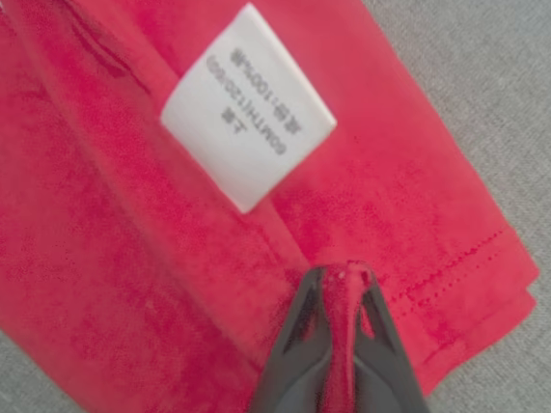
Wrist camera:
Input: Please give distance of pixel (381, 209) from pixel (467, 244). (Unit: inches) No need to be exact. Say it as you would aloud.
Output: One inch
Input: What's the z-distance of pixel (381, 209) from the camera? (Unit: inches) No need to be exact. Say it as you would aloud.
Output: Five inches
Input: How far off is pixel (410, 101) from pixel (163, 39)? (Unit: inches) No need to be exact. Say it as you would aloud.
Output: Three inches
